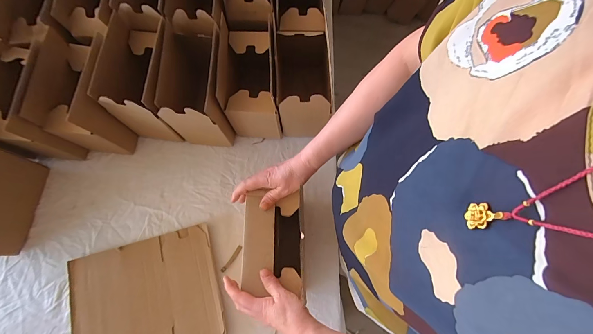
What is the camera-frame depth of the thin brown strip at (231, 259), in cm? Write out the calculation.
Edges: (241, 245), (222, 272)
Real span across the line of sight ≈ 7.0 cm
Apparent span = √((241 - 222)² + (272 - 245)²) = 33 px
Focal length ≈ 280 px
Depth = focal length · real span / apparent span = 280 · 7.0 / 33 = 59.4 cm
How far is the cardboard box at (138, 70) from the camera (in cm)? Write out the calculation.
Edges: (117, 2), (141, 136)
Real span across the line of sight ≈ 29.0 cm
Apparent span = √((141 - 117)² + (136 - 2)²) = 136 px
Depth = focal length · real span / apparent span = 280 · 29.0 / 136 = 59.7 cm
